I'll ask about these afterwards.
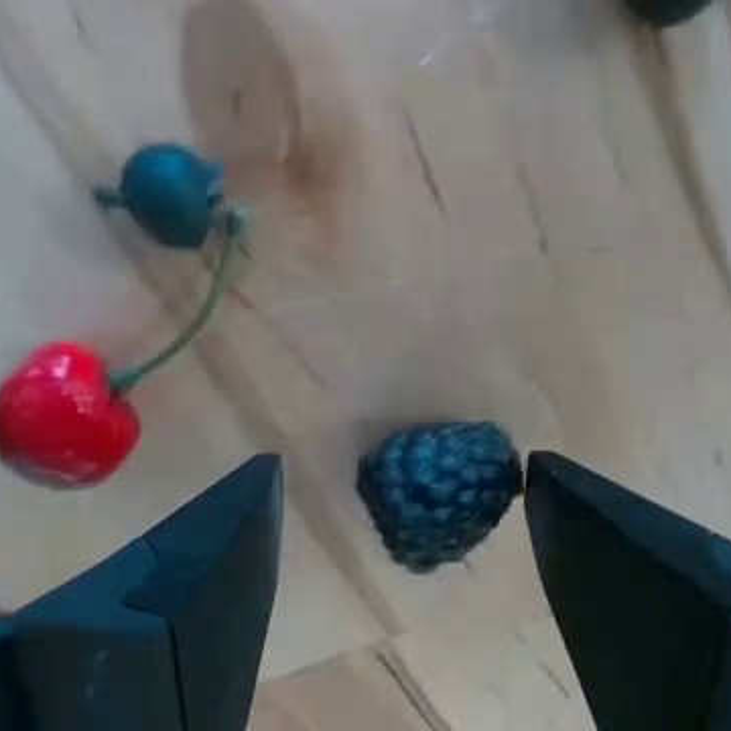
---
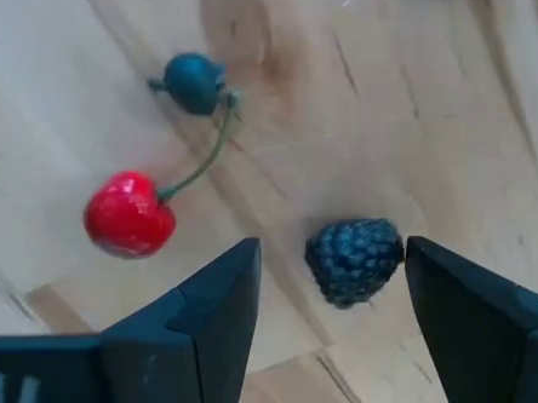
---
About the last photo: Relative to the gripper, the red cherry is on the left.
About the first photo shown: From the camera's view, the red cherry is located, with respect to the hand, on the left.
